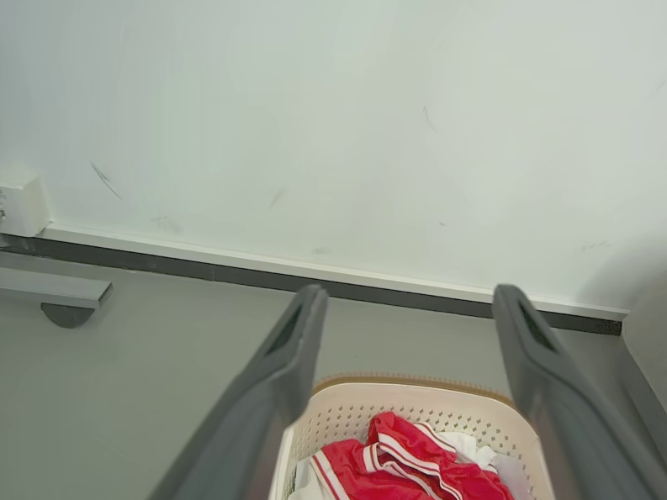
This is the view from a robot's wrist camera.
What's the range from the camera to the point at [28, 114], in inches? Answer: 25.9 in.
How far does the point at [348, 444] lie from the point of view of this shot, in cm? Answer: 47.8 cm.
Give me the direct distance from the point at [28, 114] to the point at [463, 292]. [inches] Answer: 29.6 in.
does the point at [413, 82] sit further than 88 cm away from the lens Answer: Nope.
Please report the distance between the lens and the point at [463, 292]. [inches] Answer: 30.1 in.
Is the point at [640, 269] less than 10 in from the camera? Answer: Nope.
